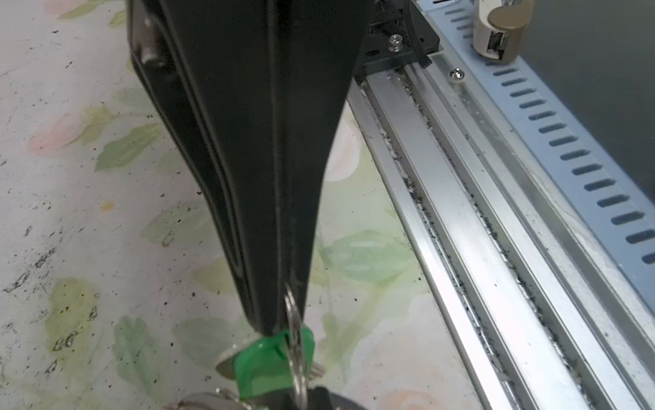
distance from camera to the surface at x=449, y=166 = 0.258 m
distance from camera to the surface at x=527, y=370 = 0.194 m
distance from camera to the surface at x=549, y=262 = 0.219 m
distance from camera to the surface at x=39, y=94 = 0.319 m
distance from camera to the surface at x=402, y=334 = 0.203 m
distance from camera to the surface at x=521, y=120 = 0.270 m
